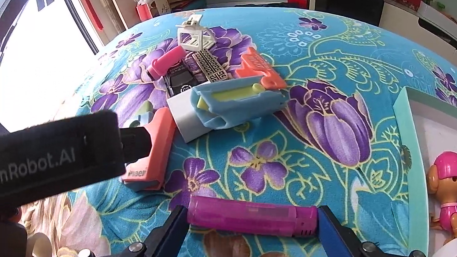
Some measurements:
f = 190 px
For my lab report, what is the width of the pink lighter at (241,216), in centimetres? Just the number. 1.9
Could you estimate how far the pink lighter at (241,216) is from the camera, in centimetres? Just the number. 10.9
